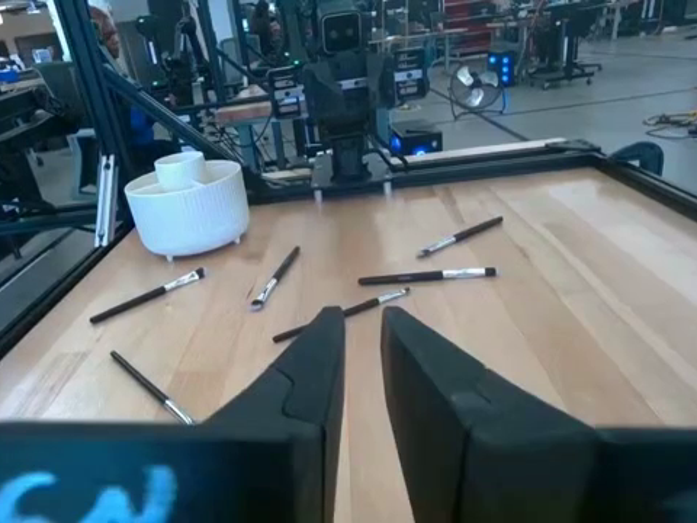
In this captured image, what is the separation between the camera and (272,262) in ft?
1.815

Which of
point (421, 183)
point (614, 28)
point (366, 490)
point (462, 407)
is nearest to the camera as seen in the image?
point (462, 407)

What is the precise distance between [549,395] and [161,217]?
428 mm

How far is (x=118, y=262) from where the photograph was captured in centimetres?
60.4

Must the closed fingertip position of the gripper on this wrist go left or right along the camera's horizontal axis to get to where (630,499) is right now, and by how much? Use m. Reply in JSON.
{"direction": "right", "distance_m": 0.019}

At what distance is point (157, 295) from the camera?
50.7cm

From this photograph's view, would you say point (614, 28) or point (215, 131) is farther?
point (614, 28)

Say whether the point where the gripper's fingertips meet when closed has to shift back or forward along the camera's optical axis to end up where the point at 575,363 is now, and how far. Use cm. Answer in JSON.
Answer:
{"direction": "forward", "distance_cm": 23.7}

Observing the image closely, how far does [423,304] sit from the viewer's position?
438mm

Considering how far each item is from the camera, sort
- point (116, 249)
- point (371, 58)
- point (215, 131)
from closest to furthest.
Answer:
point (371, 58)
point (116, 249)
point (215, 131)

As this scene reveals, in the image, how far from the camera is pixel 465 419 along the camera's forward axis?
0.213 ft

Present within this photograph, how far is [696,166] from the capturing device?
2969 millimetres

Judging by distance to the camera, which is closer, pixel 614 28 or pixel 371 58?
pixel 371 58

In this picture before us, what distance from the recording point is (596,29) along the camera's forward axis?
484.8cm

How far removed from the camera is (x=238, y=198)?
578 mm

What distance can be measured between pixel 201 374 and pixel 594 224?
454 mm

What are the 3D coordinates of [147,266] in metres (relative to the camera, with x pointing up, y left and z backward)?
(-0.006, 0.256, -0.583)

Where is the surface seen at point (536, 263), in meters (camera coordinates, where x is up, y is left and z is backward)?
(-0.002, -0.185, -0.483)

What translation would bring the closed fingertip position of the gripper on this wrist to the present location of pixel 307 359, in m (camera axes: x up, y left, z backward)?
(0.002, 0.010, 0.030)

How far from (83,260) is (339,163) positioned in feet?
1.293

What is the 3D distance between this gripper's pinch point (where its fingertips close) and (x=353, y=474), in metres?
0.200

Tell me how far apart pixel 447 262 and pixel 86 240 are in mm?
519

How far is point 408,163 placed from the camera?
81.0 centimetres

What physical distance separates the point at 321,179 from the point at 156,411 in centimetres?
48.8

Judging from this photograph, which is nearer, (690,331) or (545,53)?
(690,331)

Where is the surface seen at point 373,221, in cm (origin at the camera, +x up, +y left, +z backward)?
(5.3, -3.2, -63.2)

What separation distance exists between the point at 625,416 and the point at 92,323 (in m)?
0.465
